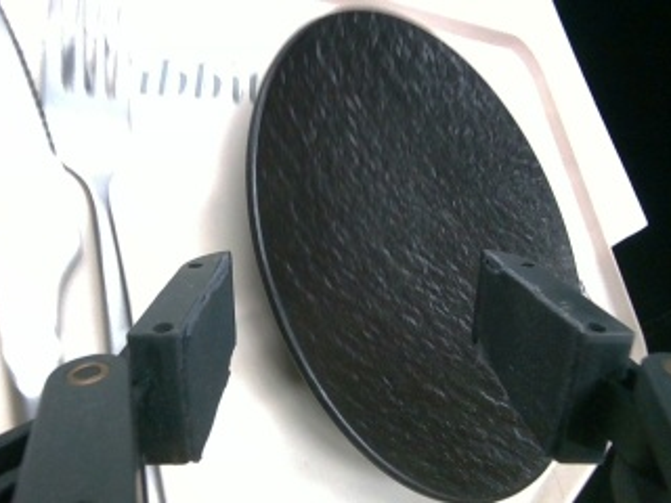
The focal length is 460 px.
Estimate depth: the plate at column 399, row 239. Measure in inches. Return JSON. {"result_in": 7.6}
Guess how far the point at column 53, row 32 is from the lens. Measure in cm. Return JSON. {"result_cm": 13.2}
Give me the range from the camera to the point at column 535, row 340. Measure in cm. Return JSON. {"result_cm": 8.3}
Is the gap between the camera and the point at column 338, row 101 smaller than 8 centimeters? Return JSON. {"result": false}
